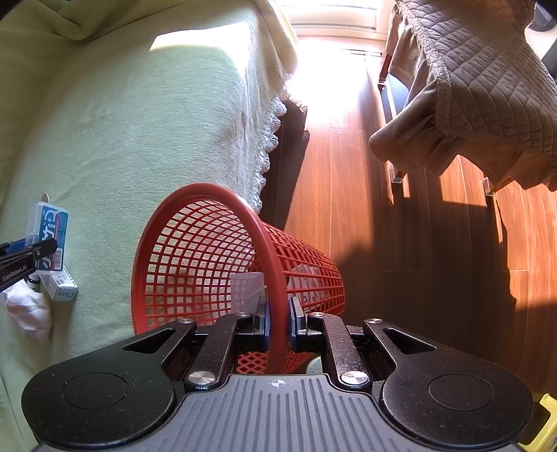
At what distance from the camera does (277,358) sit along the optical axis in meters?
0.108

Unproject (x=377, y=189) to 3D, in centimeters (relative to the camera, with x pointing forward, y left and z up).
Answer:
(67.0, -28.1, 14.9)

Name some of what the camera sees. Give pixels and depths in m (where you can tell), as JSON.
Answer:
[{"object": "long white carton", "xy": [59, 287], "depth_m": 0.246}, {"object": "crumpled white tissue", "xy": [30, 313]}, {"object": "red mesh basket", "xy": [209, 250]}, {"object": "wooden floor", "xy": [348, 209], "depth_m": 0.675}, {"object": "brown quilted cover", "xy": [487, 87]}]

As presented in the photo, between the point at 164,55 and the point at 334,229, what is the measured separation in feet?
1.844

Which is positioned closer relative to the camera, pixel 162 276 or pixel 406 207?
pixel 162 276

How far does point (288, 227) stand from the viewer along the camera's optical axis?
2.258 ft

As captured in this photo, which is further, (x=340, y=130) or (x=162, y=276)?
(x=340, y=130)

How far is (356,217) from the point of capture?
66.8cm

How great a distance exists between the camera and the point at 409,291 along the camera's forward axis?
61.8 centimetres

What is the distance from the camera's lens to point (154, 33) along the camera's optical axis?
1.182ft

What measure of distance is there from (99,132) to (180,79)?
0.506 feet

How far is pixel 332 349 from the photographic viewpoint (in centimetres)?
7.1

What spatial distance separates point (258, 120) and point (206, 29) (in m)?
0.232

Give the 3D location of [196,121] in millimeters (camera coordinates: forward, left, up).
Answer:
(320, 107, 167)

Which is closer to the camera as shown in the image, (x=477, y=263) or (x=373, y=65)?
(x=477, y=263)

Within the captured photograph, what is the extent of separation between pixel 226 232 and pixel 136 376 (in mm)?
193

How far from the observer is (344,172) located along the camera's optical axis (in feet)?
2.267

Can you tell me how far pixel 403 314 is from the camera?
0.612 m
